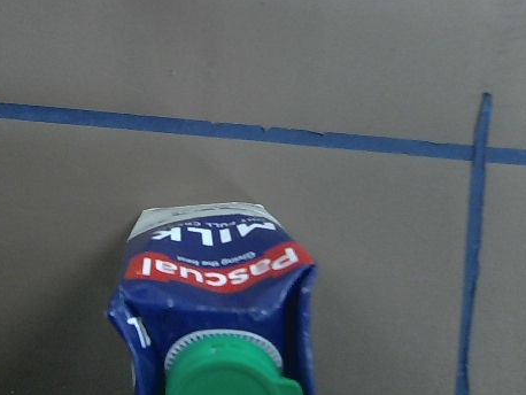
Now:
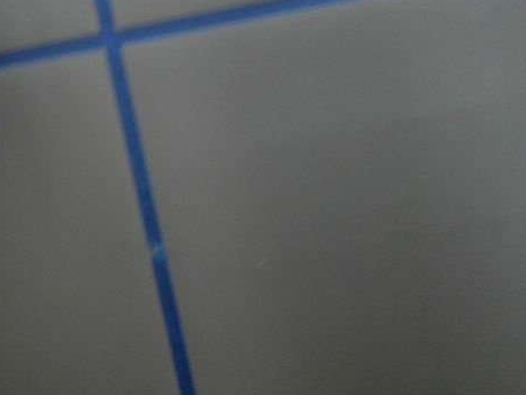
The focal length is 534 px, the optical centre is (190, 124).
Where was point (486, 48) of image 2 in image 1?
[202, 191]
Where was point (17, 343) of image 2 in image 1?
out of view
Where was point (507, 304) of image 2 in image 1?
out of view
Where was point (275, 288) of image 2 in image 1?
out of view
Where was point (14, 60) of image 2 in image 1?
out of view
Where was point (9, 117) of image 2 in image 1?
out of view
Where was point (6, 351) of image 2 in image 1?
out of view
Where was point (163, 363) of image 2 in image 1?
out of view
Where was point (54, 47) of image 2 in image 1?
out of view
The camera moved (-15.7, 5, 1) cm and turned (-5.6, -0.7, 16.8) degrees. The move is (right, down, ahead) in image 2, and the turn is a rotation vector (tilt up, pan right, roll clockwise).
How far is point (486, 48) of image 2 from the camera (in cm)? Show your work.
Match in image 1: (202, 191)
Lens distortion: small
With the camera's turn undone = (202, 191) rotated by (5.6, 0.7, -16.8) degrees = (220, 132)
Disparity in x = 220 - 486 = -266 px
Pixels from centre = 220 - 190 = 30 px
Depth = (focal length * move right - pixels from centre * move ahead) / disparity = (534 * (-15.7) - 30 * 1) / (-266) = (-8383.8 - 30) / (-266) = -8413.8 / (-266) = 31.6 cm
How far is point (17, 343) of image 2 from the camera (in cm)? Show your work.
Match in image 1: out of view, so can't triangulate
Depth ~ 33.2 cm
